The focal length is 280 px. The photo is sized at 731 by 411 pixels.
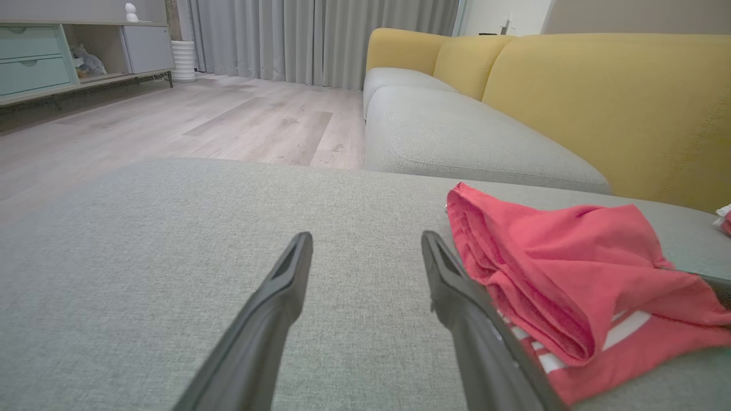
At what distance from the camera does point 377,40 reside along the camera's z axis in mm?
2441

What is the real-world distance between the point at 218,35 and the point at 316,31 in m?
1.111

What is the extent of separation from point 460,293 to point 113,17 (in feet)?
10.365

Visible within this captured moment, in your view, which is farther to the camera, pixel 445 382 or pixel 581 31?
pixel 581 31

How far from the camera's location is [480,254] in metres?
0.219

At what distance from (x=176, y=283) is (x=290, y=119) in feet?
6.273

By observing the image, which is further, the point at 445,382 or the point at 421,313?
the point at 421,313

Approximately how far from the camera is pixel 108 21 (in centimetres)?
167.7

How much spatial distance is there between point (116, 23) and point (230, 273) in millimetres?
2542

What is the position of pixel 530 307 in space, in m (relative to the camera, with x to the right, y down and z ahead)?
(0.104, 0.057, 0.173)

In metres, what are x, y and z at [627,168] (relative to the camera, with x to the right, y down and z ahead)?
(0.628, -0.118, 0.641)

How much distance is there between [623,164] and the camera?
652mm

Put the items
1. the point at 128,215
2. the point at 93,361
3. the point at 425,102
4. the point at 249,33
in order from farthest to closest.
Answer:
the point at 249,33, the point at 425,102, the point at 128,215, the point at 93,361

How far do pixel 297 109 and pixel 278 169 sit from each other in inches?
79.23

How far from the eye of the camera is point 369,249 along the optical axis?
24.0cm

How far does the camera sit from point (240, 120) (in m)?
1.786

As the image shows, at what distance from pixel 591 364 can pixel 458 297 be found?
151mm

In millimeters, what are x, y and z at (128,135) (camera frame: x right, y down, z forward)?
(-1212, -422, 1383)

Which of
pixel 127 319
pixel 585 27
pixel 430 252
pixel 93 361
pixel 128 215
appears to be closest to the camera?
pixel 430 252

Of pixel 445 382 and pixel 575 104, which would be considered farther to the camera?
pixel 575 104

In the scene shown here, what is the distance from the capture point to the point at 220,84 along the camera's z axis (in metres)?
2.722

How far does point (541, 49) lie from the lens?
41.12 inches

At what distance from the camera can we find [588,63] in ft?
2.627
